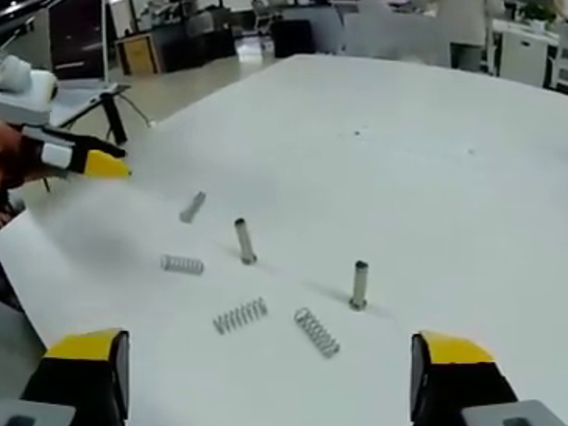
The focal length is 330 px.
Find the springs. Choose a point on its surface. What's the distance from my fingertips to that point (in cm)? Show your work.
Where the fingertips would meet: at (272, 345), depth ≈ 12.5 cm
Springs: at (242, 315), depth ≈ 30.9 cm
Forward = object depth - fingertip depth = 30.9 - 12.5 = 18.4 cm
Right of the fingertips ≈ -2.4 cm
Down from the fingertips ≈ 5.8 cm
Distance = sqrt(forward^2 + right^2 + down^2) = sqrt(18.4^2 + (-2.4)^2 + 5.8^2) = 19.4 cm
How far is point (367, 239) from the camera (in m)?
0.368
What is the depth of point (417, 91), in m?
0.751
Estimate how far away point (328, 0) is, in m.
4.553
